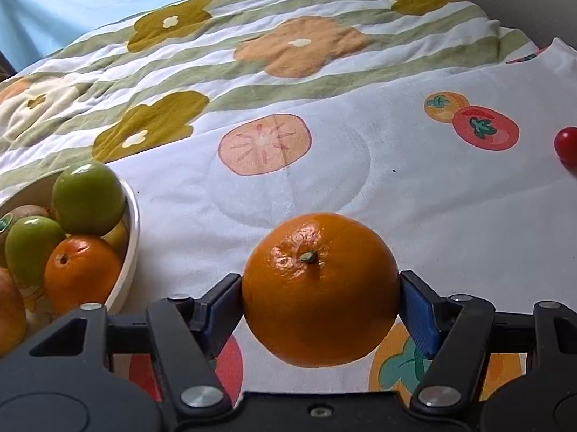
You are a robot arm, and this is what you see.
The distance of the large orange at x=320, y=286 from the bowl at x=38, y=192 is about 30.2 cm.
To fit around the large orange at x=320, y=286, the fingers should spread 5.2 cm.
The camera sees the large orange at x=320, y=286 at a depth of 12.1 cm.
